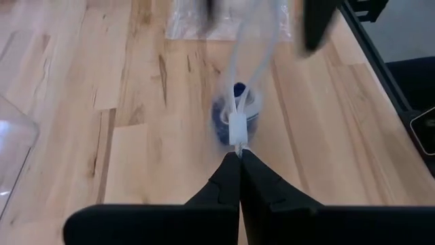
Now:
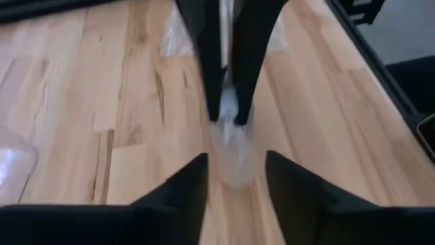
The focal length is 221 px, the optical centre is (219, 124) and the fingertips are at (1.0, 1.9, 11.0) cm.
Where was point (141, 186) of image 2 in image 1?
[141, 165]
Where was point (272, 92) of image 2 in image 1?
[275, 83]
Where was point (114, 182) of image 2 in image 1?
[114, 161]
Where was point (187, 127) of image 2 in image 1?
[188, 110]
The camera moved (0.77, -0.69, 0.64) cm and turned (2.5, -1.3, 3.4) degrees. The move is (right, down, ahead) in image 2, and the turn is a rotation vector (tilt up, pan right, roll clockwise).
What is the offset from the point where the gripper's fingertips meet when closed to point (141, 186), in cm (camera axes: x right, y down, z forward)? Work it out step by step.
Same point in image 1: (141, 165)
Lens distortion: small
With the camera's turn undone = (141, 165) rotated by (-2.5, 1.3, -3.4) degrees = (149, 179)
Disparity in x = 149 − 141 = 8 px, too small to triangulate
Depth ≈ 25.9 cm
Right of the camera = (x − centre x) × depth / focal length = (141 − 219) × 25.9 / 221 = -9.1 cm
Down from the camera = (y − centre y) × depth / focal length = (186 − 124) × 25.9 / 221 = 7.3 cm
From the fingertips = (right, down, depth) − fingertips = (-9.1, 7.3, 25.9) − (1.0, 1.9, 11.0) = (-10.1, 5.4, 14.9) cm
Between the fingers? no
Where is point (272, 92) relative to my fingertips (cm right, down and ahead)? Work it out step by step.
Same point in image 1: (275, 83)
Lens distortion: small
With the camera's turn undone = (275, 83) rotated by (-2.5, 1.3, -3.4) degrees = (278, 89)
Disparity in x = 278 − 272 = 6 px, too small to triangulate
Depth ≈ 30.3 cm
Right of the camera ≈ 7.4 cm
Down from the camera ≈ -4.3 cm
From the fingertips = (right, down, depth) − fingertips = (7.4, -4.3, 30.3) − (1.0, 1.9, 11.0) = (6.4, -6.2, 19.3) cm
Between the fingers? no
